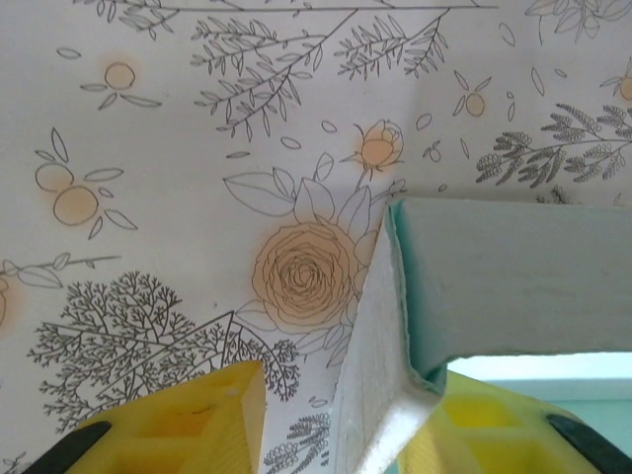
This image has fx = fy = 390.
Input: What's the straight distance from the surface at <477, 44> over to the surface at <67, 195>, in millimeters? Just the number.
Output: 162
Input: Depth of the surface at <39, 327> from the viewer, in millimeters? Just the number.
Output: 117
Input: What's the camera depth reading for the surface at <477, 44>, in millimeters? Just the number.
Output: 156
Input: Give me the range from the camera to the surface at <119, 334>. [millimeters] Just the number.
Output: 124
